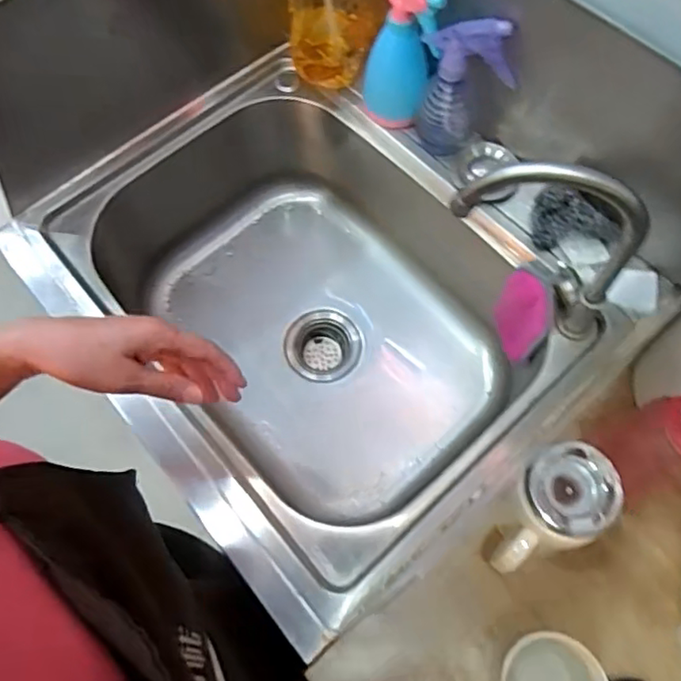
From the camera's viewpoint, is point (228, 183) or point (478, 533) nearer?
point (478, 533)

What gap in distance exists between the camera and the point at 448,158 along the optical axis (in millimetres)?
784

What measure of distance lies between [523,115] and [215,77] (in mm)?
418

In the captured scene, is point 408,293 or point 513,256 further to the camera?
point 408,293

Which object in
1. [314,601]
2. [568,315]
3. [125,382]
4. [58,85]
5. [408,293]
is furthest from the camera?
[408,293]

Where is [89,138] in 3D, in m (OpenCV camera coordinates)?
(-0.347, -0.281, 0.840)

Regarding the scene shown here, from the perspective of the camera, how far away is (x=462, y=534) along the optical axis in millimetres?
632

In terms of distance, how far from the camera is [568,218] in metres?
0.704

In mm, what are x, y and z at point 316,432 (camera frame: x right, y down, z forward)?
(-33, 126, 877)

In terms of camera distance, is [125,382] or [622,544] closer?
[125,382]

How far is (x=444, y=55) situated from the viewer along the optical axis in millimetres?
652

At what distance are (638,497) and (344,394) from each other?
400mm

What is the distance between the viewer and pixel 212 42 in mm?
784

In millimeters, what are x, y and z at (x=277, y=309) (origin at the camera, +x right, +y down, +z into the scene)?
(-97, -50, 957)

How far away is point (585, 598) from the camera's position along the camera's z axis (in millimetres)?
621

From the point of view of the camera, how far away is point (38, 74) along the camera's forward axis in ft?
2.445

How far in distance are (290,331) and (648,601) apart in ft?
1.833

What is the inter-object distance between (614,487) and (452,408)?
343 mm

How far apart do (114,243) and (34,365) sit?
428 mm

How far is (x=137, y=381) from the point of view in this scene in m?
0.453

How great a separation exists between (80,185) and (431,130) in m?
0.448

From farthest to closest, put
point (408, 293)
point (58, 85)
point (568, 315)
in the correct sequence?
1. point (408, 293)
2. point (58, 85)
3. point (568, 315)

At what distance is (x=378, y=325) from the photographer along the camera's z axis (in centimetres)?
92.9
